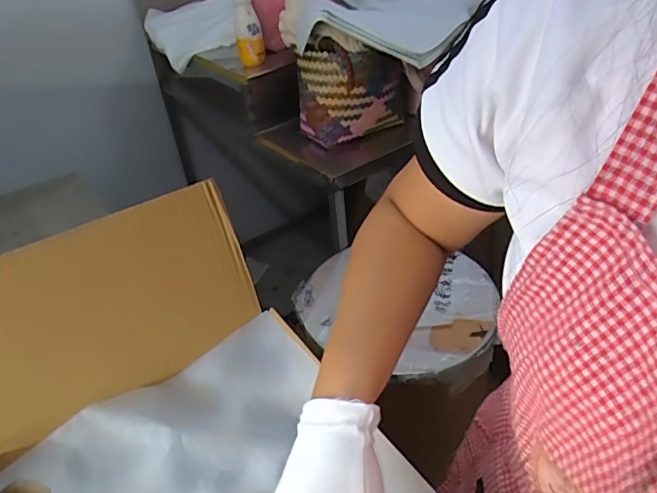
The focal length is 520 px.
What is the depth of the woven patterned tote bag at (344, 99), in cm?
112.4
